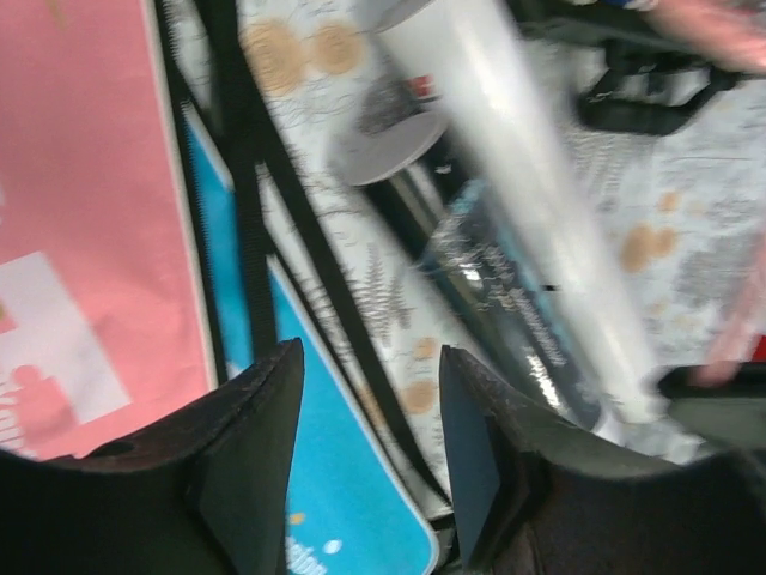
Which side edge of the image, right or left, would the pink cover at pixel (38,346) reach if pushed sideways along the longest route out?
right
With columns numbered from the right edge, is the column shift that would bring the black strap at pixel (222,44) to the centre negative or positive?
negative
